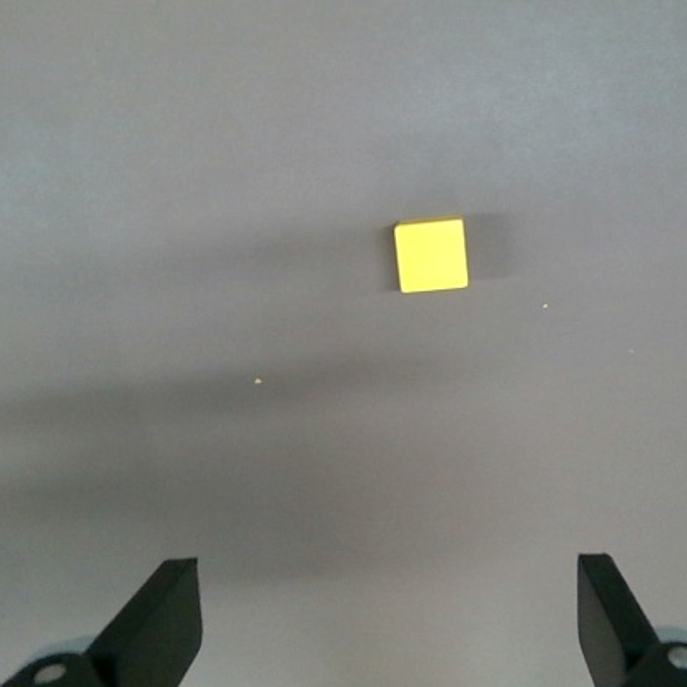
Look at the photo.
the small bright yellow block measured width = 4.8 centimetres
